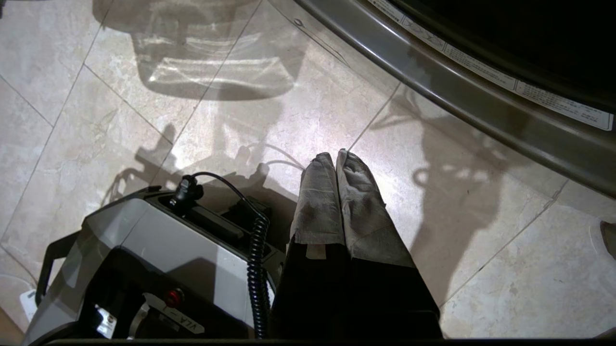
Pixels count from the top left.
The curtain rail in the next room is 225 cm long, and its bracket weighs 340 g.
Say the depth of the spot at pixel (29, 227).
About 98.9 cm.
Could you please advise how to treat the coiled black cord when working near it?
Avoid snagging or overstretching it.
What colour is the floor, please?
The floor is a pale beige.
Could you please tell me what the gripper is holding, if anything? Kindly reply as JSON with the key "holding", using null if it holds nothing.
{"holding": null}
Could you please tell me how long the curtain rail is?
225 cm
